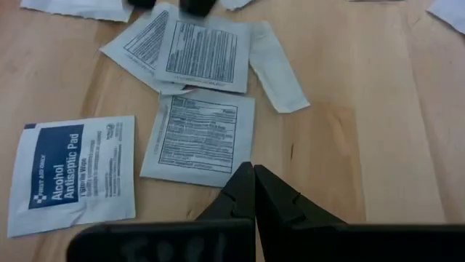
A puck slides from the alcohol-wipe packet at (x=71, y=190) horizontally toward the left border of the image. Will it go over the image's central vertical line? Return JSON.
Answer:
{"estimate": "no"}
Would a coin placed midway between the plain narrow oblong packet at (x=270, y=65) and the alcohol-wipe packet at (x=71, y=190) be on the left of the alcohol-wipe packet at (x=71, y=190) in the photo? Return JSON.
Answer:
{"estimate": "no"}
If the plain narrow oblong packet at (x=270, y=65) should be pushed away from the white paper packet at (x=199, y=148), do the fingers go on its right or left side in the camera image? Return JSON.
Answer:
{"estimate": "left"}
